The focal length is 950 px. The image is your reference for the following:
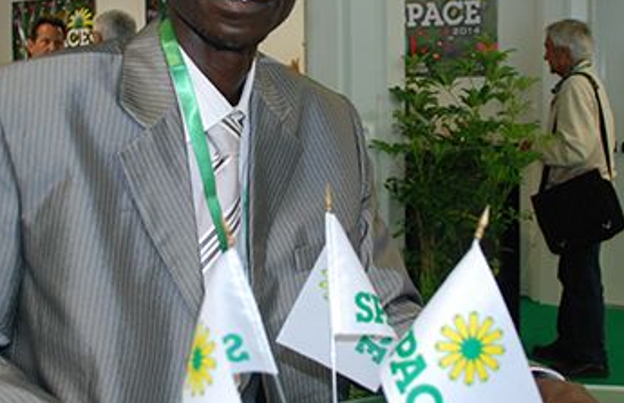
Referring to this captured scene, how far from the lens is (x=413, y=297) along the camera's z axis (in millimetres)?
1419

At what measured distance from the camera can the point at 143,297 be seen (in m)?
1.13

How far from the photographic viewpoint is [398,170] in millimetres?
4503

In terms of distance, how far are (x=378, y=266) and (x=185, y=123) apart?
38cm

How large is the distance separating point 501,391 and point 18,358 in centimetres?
66

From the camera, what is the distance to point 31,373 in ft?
3.85

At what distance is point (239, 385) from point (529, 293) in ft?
18.7

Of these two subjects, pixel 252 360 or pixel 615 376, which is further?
pixel 615 376

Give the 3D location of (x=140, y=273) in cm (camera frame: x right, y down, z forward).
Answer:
(-20, 8, 113)

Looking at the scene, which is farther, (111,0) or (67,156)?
(111,0)

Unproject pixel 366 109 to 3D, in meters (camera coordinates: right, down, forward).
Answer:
(0.25, -0.42, 4.33)

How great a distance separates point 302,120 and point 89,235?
39cm

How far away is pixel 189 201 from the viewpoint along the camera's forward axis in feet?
3.76

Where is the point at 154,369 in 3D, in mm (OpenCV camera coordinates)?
(-185, 197, 1127)

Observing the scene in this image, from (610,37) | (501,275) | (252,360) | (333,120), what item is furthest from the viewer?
(610,37)

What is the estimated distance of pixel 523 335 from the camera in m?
5.63

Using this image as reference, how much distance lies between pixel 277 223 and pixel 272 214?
0.01 meters

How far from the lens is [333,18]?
4.22 m

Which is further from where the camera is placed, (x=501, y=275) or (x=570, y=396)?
(x=501, y=275)

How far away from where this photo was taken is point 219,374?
31.2 inches

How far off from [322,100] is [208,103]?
0.24 m

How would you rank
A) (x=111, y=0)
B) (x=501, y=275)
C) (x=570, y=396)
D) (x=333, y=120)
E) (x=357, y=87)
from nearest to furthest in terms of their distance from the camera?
(x=570, y=396)
(x=333, y=120)
(x=357, y=87)
(x=501, y=275)
(x=111, y=0)

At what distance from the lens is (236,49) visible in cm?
123
